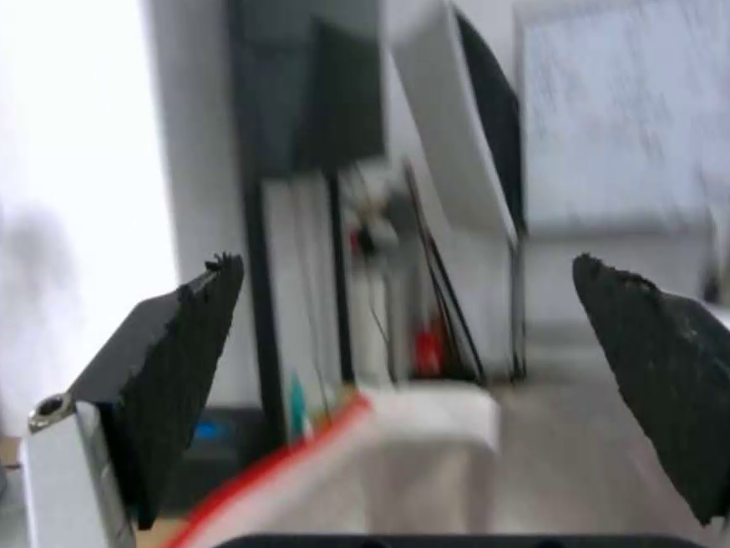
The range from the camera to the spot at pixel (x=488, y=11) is 250.3 cm.
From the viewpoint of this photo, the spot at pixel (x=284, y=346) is 105.4 cm away.
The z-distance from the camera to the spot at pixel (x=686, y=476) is 8.3 cm.
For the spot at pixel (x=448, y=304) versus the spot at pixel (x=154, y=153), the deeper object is the spot at pixel (x=448, y=304).
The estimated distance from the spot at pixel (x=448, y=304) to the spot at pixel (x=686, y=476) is 290.3 cm.
